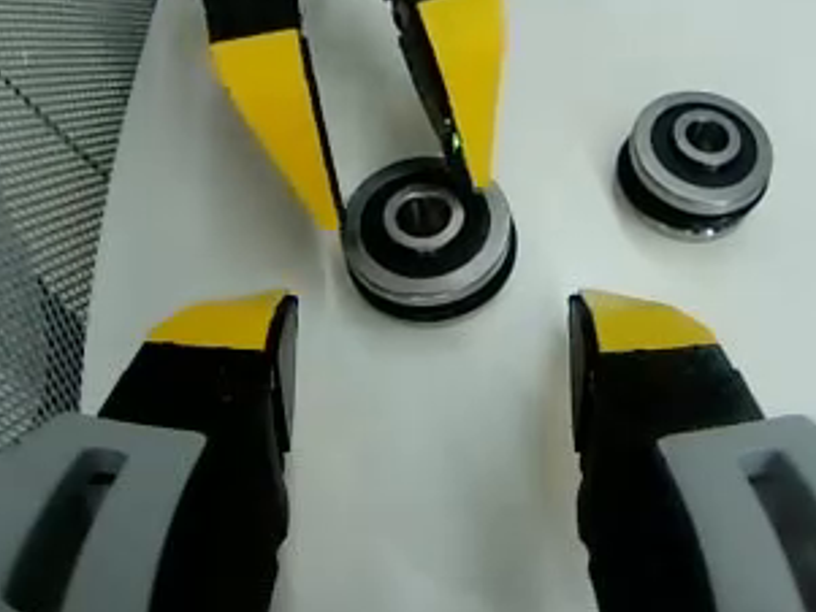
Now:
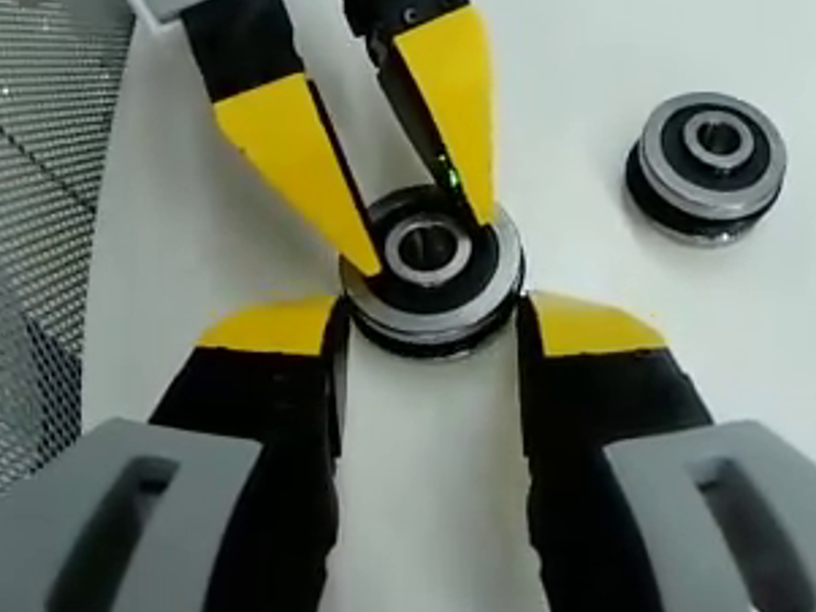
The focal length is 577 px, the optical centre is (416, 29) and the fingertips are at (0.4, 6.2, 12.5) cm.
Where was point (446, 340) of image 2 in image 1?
[436, 304]
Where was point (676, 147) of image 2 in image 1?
[665, 143]
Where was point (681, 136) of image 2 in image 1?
[671, 133]
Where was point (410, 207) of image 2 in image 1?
[410, 177]
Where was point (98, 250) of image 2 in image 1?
[109, 210]
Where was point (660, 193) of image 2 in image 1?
[647, 186]
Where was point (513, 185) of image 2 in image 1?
[510, 167]
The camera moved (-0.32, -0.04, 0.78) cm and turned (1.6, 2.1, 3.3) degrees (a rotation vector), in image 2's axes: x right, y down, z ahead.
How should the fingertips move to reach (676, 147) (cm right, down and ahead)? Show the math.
Same point in image 1: (665, 143)
Lens distortion: large, but it has little effect on this depth
With the camera's turn undone = (665, 143) rotated by (-1.6, -2.1, -3.3) degrees = (648, 144)
Disparity in x = 648 - 676 = -28 px
Pixels from centre = 648 - 416 = 232 px
Depth = (focal length * move right - pixels from centre * move ahead) / disparity = (577 * (-0.32) - 232 * 0.78) / (-28) = (-184.64 - 180.96) / (-28) = -365.6 / (-28) = 13.1 cm
Right of the camera ~ 6.5 cm
Down from the camera ~ 2.9 cm
From the fingertips = (right, down, depth) - fingertips = (6.5, 2.9, 13.1) - (0.4, 6.2, 12.5) = (6.1, -3.3, 0.6) cm
Would closing now pinch that exact spot? no
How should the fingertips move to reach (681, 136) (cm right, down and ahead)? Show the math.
Same point in image 1: (671, 133)
Lens distortion: large, but it has little effect on this depth
With the camera's turn undone = (671, 133) rotated by (-1.6, -2.1, -3.3) degrees = (653, 134)
Disparity in x = 653 - 681 = -28 px
Pixels from centre = 653 - 416 = 237 px
Depth = (focal length * move right - pixels from centre * move ahead) / disparity = (577 * (-0.32) - 237 * 0.78) / (-28) = (-184.64 - 184.86) / (-28) = -369.5 / (-28) = 13.2 cm
Right of the camera ~ 6.6 cm
Down from the camera ~ 2.7 cm
From the fingertips = (right, down, depth) - fingertips = (6.6, 2.7, 13.2) - (0.4, 6.2, 12.5) = (6.2, -3.5, 0.7) cm
Would closing now pinch that exact spot? no
